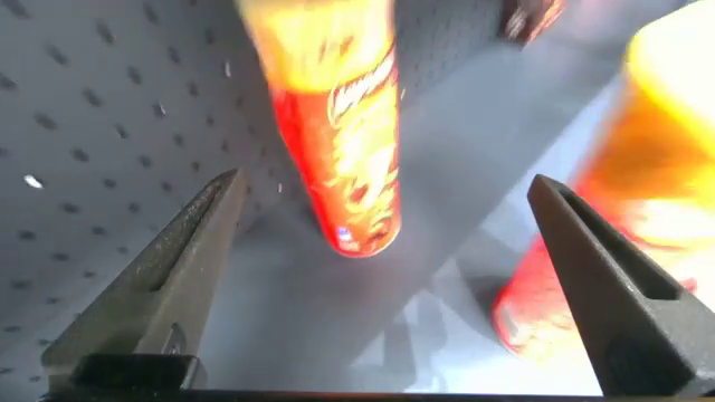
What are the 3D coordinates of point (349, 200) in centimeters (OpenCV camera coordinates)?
(-0.6, -0.4, 24.6)

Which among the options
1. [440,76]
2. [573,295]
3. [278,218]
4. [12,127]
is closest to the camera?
[573,295]

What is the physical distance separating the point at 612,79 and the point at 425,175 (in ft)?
0.955

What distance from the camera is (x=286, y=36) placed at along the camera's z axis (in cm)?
16.0

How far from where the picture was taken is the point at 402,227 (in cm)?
33.1

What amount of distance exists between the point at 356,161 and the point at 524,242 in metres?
0.182

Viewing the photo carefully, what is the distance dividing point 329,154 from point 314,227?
0.131 m

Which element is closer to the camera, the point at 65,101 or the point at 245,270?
the point at 65,101

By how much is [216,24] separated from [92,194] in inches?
5.09

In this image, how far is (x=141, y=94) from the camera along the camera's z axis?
212 millimetres

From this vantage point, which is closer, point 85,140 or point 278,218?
point 85,140

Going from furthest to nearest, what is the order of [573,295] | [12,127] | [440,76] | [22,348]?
1. [440,76]
2. [22,348]
3. [12,127]
4. [573,295]

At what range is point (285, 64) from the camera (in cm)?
17.1

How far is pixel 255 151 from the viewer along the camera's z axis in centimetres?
29.5

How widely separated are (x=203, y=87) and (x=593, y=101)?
0.427m

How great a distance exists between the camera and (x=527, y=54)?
1.606 ft

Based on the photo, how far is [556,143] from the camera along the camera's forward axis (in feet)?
1.275

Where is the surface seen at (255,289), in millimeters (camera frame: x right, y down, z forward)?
(-83, 68, 298)

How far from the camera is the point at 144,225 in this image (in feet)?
0.842

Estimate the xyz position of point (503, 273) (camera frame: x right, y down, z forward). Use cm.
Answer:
(12.0, 5.5, 29.9)

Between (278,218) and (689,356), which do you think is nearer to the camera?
(689,356)

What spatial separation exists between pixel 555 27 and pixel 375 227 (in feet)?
1.517

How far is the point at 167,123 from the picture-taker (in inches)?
9.13
